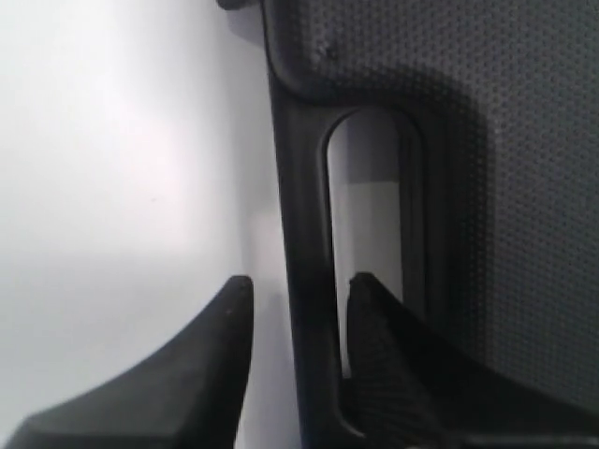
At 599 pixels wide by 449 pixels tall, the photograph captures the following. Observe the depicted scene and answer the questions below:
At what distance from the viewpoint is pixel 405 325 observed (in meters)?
0.089

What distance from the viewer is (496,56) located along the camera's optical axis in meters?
0.098

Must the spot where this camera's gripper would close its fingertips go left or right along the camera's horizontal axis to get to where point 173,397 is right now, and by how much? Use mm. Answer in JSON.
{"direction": "left", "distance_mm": 18}

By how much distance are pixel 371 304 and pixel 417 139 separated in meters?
0.045

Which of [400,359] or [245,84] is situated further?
[245,84]

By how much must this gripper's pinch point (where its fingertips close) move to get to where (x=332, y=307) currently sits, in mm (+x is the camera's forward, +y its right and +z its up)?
(10, 8, 3)

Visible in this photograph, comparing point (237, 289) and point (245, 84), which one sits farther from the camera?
point (245, 84)

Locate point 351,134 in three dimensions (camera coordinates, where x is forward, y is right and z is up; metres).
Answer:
(0.154, 0.018, 0.023)

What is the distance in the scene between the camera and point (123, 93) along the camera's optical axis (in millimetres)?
151

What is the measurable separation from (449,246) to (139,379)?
0.260 feet

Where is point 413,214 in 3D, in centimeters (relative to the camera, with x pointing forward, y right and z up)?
(13.5, 3.4, -0.3)

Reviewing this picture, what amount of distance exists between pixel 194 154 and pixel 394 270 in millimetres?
82

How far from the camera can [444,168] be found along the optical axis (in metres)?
0.112

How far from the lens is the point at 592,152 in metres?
0.104

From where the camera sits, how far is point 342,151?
15.6 cm

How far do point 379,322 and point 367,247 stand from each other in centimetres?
7.5

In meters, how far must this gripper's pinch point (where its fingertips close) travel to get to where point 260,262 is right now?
0.049

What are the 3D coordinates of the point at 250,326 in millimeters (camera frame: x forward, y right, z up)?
(109, -11, -29)

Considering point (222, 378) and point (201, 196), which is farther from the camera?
point (201, 196)

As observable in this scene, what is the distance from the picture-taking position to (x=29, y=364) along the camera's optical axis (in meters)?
0.172

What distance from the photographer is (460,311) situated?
118 mm

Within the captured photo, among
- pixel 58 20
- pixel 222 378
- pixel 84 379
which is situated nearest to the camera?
pixel 222 378

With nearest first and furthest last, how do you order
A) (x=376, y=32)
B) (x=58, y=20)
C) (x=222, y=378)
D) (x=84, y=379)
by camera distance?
(x=222, y=378)
(x=376, y=32)
(x=58, y=20)
(x=84, y=379)

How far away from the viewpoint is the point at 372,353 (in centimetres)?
9.4

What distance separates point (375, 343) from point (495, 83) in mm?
60

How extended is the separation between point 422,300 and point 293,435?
0.288ft

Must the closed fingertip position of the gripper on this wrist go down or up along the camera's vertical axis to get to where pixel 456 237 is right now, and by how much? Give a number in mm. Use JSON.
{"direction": "up", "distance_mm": 24}
